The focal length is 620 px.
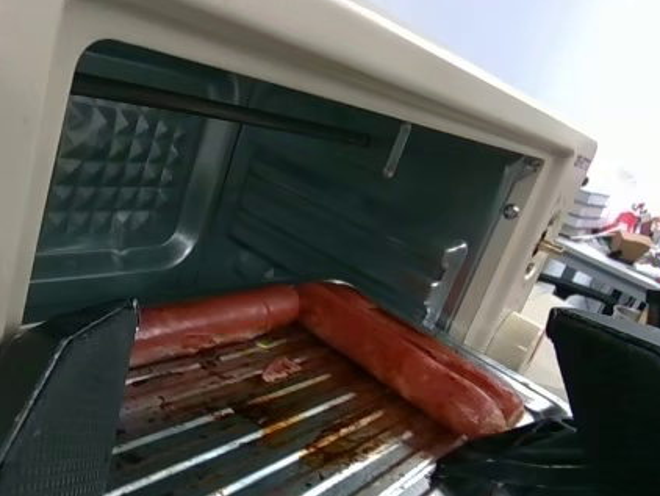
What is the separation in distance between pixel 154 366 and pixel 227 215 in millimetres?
194

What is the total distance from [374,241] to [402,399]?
121mm

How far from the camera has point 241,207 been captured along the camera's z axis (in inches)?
16.00

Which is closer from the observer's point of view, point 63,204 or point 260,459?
point 260,459

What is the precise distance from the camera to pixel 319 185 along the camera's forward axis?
0.38 m

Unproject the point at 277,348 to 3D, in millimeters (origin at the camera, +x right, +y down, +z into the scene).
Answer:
(-23, 45, 270)

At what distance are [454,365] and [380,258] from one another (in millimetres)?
109

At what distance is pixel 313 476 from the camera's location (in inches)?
7.50

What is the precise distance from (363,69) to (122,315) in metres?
0.08

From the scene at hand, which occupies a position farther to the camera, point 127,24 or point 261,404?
point 261,404

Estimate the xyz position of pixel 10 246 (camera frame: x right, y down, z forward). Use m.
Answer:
(-0.047, 0.000, 0.088)

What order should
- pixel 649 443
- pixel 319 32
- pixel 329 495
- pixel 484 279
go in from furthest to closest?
1. pixel 484 279
2. pixel 329 495
3. pixel 319 32
4. pixel 649 443

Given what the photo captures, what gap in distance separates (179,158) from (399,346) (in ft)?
0.64

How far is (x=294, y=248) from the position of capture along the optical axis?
390mm

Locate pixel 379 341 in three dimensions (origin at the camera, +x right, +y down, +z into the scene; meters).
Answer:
(0.021, 0.042, 0.272)

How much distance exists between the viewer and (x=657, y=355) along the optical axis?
0.08 m

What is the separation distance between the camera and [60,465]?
7.0 cm

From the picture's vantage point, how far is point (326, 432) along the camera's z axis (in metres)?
0.22

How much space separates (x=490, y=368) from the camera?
0.29 m

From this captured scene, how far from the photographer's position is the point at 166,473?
169 mm

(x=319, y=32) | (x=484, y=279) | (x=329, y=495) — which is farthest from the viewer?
(x=484, y=279)

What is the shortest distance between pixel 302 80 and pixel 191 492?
4.43 inches

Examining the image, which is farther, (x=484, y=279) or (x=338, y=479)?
(x=484, y=279)
